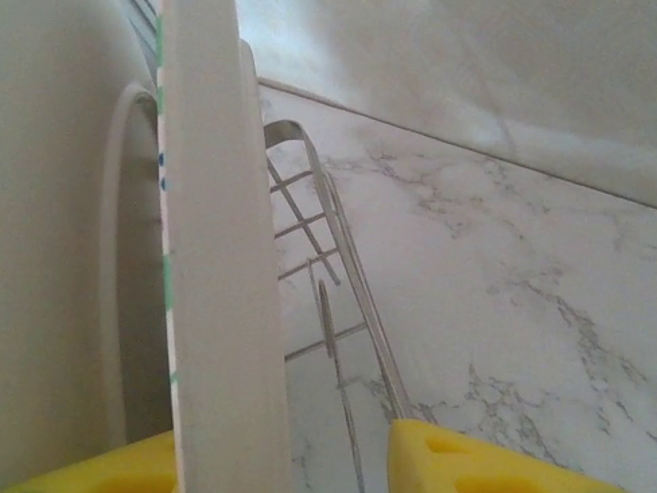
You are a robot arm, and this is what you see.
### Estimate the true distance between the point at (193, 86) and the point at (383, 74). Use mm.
345mm.

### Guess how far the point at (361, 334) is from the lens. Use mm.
312mm.

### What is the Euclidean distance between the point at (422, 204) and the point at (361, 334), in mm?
103mm.

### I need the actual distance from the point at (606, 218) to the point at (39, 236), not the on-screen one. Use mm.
287mm.

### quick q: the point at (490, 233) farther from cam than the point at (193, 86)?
Yes.

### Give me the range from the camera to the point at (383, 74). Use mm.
387mm.

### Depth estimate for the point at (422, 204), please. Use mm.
359mm.

